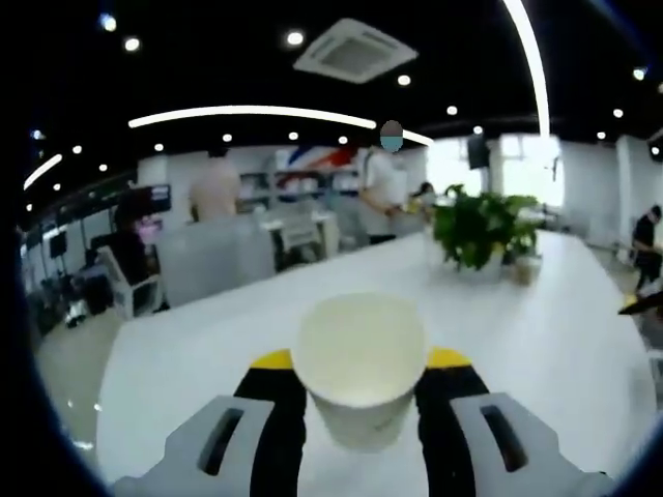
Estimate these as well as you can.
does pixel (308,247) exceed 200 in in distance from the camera No.
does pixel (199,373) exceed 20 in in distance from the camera No.
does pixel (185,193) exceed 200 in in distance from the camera No.
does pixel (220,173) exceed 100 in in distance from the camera No.
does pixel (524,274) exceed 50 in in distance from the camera No.
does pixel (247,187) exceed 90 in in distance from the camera Yes.
